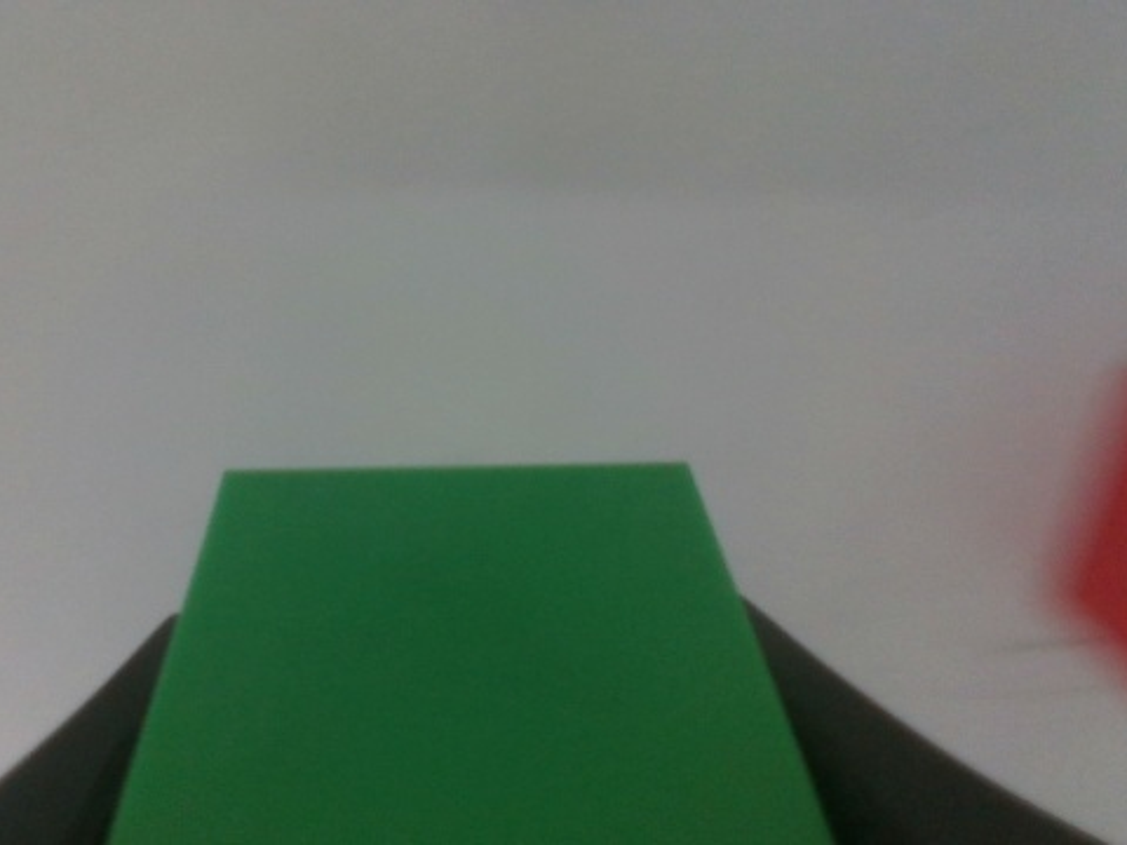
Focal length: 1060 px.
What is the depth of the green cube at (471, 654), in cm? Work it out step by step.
True span ≈ 5.5 cm
Endpoints: (167, 654), (761, 654)
Apparent span = 761 − 167 = 594 px
Distance = focal length × true span ÷ apparent span = 1060 × 5.5 ÷ 594 = 9.8 cm
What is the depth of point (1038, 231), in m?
0.187
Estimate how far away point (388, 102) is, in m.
0.175
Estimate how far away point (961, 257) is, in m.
0.188
